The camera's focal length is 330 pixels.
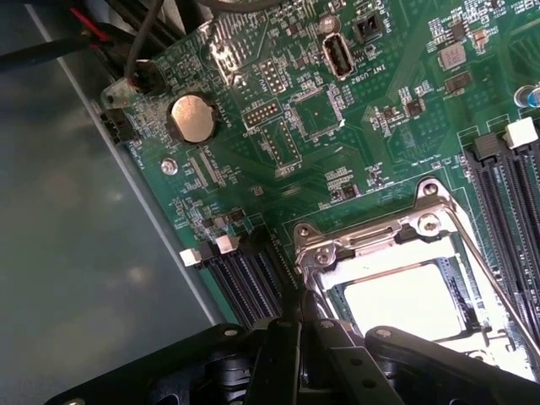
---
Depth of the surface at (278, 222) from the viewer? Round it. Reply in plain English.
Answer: The distance between the lens and the surface at (278, 222) is 0.15 meters.
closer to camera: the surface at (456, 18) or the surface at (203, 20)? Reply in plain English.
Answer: In the comparison between the surface at (456, 18) and the surface at (203, 20), the closer to the camera is the surface at (456, 18).
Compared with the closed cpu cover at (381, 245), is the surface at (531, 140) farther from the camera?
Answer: No.
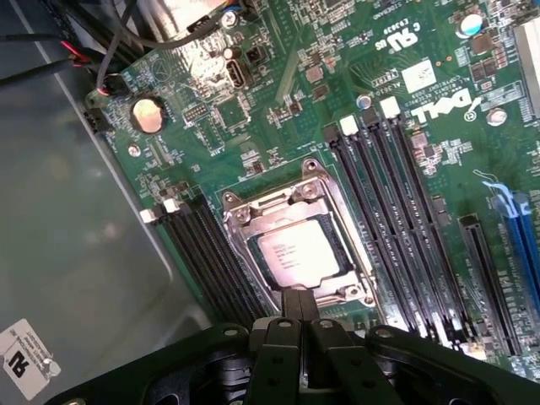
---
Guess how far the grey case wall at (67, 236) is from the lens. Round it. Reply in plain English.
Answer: The z-distance from the camera to the grey case wall at (67, 236) is 0.18 meters.
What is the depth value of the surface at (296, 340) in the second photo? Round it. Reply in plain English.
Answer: The distance from the camera to the surface at (296, 340) in the second photo is 0.10 meters.
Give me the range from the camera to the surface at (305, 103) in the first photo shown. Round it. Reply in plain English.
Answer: Relative to the camera, the surface at (305, 103) in the first photo shown sits at a depth of 0.13 meters.
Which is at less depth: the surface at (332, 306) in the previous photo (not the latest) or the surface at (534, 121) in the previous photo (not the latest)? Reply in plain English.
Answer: Between the surface at (332, 306) in the previous photo (not the latest) and the surface at (534, 121) in the previous photo (not the latest), the lens is nearest to the surface at (534, 121) in the previous photo (not the latest).
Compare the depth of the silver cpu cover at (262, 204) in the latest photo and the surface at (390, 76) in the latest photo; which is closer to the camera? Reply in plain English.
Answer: Of the silver cpu cover at (262, 204) in the latest photo and the surface at (390, 76) in the latest photo, the camera is closer to the surface at (390, 76) in the latest photo.
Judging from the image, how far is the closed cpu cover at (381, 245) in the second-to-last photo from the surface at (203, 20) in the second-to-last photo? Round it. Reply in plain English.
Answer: The segment joining the closed cpu cover at (381, 245) in the second-to-last photo and the surface at (203, 20) in the second-to-last photo has a length of 0.12 meters.
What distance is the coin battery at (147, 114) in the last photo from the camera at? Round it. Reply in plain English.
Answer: The scene depth at the coin battery at (147, 114) in the last photo is 0.20 meters.
